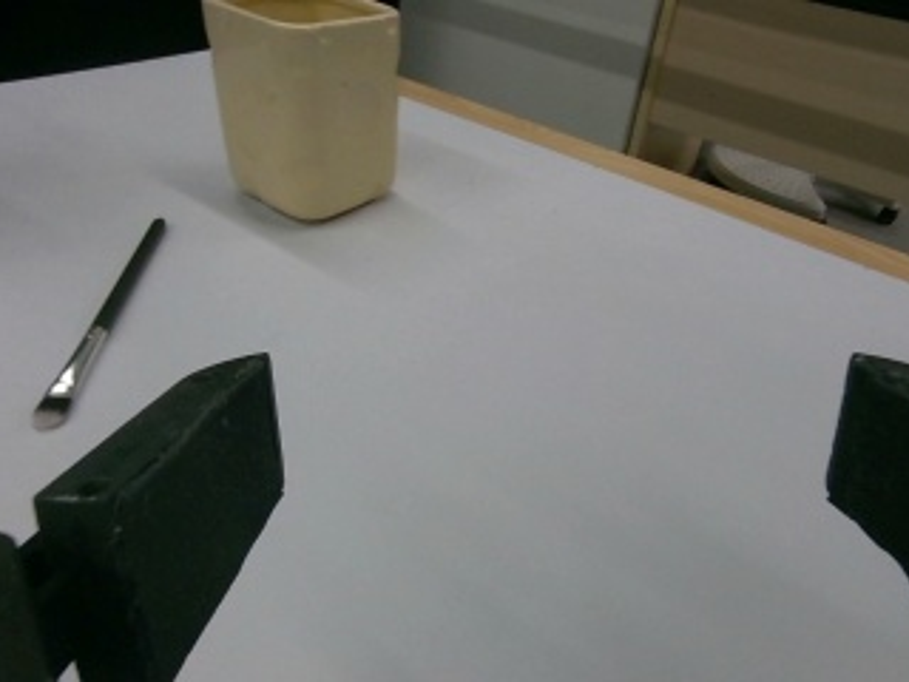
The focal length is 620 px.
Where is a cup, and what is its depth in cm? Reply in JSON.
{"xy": [305, 52], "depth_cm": 29.9}
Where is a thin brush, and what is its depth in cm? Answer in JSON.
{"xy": [49, 416], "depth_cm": 22.8}
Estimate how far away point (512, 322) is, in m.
0.310
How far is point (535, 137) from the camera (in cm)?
55.9
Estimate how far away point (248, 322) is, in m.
0.287
